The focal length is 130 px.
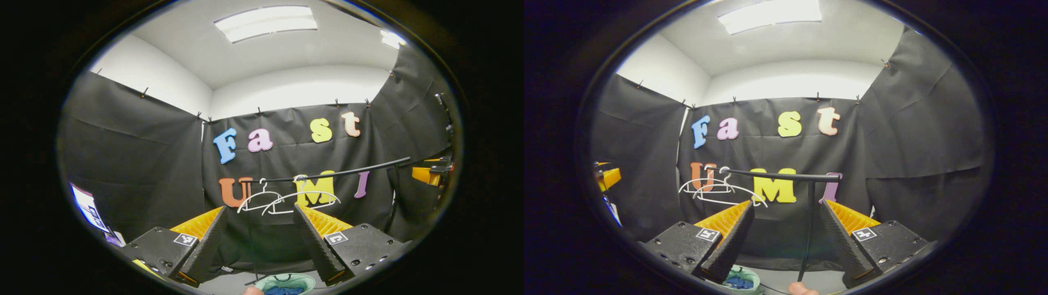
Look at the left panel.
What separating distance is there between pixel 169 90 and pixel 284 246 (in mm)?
2599

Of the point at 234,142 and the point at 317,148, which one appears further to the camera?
the point at 234,142

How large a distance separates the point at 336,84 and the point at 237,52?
1785 mm

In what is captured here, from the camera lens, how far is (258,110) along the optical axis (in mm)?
1303

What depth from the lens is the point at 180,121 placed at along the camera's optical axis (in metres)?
0.995

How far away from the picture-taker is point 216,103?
2.332 meters

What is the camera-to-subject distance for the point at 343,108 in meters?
1.062

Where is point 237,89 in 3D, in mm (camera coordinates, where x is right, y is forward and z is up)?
(-472, 2279, 1361)

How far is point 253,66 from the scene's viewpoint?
6.629 ft

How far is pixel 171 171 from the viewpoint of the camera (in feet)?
2.644

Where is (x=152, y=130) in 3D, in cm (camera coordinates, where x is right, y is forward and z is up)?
(-79.9, 71.2, 16.7)

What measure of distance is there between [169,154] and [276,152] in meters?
0.859

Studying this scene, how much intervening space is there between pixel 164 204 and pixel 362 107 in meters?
1.959

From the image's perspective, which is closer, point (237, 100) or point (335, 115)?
point (335, 115)

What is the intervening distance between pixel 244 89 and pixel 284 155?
6.047 ft

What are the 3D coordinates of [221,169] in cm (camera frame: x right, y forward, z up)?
(-34.2, 110.8, -19.5)

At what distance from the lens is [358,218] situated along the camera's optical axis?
0.699 meters

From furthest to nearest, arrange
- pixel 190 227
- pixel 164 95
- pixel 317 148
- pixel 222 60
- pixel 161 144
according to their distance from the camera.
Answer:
1. pixel 222 60
2. pixel 164 95
3. pixel 317 148
4. pixel 161 144
5. pixel 190 227

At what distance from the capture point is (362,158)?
0.846 m

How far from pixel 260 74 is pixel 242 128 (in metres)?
1.806

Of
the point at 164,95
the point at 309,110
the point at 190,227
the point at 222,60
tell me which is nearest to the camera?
the point at 190,227

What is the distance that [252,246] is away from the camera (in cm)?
83.6

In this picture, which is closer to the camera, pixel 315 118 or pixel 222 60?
pixel 315 118
